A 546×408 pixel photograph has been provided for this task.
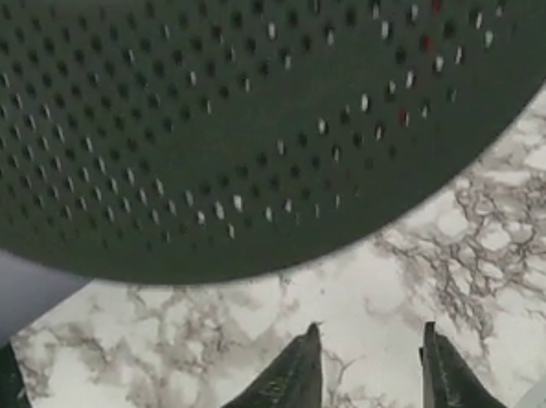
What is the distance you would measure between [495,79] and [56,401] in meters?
0.572

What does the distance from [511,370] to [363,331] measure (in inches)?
4.73

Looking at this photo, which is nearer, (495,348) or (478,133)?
(478,133)

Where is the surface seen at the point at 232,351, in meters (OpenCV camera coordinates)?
(-0.030, 0.114, 0.562)

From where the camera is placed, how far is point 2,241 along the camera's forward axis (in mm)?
165

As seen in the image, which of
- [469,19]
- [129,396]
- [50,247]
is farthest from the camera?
[129,396]

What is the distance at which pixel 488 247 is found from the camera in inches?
20.55

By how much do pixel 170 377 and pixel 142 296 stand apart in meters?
0.119

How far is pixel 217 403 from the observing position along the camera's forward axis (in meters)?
0.527

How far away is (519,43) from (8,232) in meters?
0.112

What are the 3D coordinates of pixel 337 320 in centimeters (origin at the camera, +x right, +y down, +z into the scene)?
(4.8, 8.7, 53.6)

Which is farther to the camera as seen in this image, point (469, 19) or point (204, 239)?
point (204, 239)

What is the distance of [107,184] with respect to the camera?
15.0 cm

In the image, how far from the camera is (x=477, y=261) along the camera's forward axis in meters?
0.515

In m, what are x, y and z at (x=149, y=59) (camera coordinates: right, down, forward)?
(-0.021, -0.026, 0.137)

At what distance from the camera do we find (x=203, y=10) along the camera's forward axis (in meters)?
0.131

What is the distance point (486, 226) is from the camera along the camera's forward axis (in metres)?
0.540

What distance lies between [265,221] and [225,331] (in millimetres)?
457

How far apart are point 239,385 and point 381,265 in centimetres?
14.0

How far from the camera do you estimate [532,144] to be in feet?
1.935

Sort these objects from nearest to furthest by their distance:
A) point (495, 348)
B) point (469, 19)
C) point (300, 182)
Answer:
point (469, 19)
point (300, 182)
point (495, 348)

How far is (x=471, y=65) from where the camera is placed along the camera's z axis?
0.378ft

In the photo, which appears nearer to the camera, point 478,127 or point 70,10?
point 478,127
